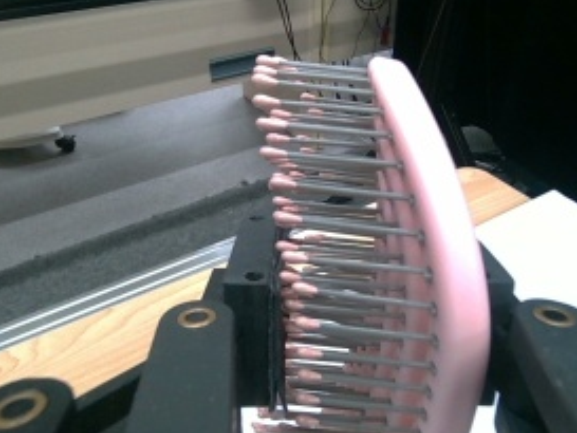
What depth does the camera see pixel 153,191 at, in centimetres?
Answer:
153.2cm
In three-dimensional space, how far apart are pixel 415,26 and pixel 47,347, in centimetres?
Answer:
123.1cm
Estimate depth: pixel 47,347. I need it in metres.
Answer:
0.352m
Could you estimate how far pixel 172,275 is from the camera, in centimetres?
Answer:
123.9cm
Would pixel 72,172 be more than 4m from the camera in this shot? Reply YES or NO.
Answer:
NO
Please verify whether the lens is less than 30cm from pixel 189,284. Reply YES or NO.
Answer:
NO
